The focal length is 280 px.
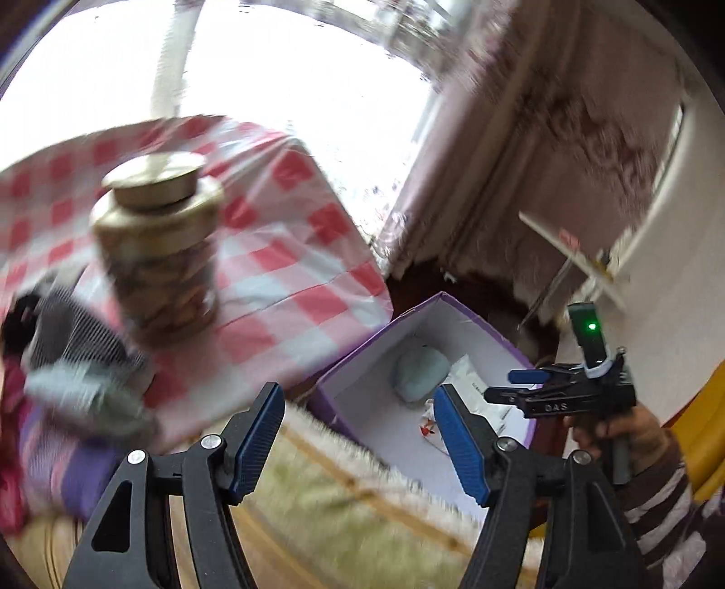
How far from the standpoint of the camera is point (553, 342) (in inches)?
61.28

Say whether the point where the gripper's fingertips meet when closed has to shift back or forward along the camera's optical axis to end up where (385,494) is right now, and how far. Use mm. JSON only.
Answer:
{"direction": "forward", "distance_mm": 21}

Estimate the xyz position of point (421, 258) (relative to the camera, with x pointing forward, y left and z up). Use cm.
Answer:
(162.2, -38.3, 31.5)

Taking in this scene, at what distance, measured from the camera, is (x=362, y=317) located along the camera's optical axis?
1.214 ft

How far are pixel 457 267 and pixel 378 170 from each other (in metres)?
0.930

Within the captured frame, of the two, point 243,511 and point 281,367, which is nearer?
point 243,511

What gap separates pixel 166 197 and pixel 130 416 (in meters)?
0.189

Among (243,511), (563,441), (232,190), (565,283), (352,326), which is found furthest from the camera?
(565,283)

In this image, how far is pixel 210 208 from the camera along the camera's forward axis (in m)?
0.204

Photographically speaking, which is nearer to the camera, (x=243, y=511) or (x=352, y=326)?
(x=243, y=511)

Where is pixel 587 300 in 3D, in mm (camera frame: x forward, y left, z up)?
(1365, -1508, 71)

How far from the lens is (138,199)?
0.155m

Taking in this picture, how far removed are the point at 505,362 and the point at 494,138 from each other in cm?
128.9

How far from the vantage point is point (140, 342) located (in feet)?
0.748

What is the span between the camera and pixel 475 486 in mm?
65

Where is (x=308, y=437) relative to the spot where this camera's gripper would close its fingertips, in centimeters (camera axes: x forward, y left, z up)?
(6.4, 3.7, -6.1)

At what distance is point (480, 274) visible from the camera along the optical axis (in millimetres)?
1763

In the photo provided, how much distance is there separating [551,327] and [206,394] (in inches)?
80.99

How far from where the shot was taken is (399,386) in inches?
16.21

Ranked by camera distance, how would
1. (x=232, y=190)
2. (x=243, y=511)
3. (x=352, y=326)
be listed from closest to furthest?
(x=243, y=511), (x=352, y=326), (x=232, y=190)

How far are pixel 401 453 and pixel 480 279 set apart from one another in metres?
1.697

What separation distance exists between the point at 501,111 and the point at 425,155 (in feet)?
1.867

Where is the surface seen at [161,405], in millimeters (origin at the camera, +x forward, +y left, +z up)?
(199, 180, -86)

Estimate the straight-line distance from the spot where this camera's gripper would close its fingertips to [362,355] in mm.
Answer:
215

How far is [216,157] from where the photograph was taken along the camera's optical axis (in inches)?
16.30

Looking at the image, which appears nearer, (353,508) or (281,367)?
(353,508)

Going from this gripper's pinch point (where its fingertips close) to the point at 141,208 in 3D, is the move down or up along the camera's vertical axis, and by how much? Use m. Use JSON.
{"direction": "up", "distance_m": 0.117}
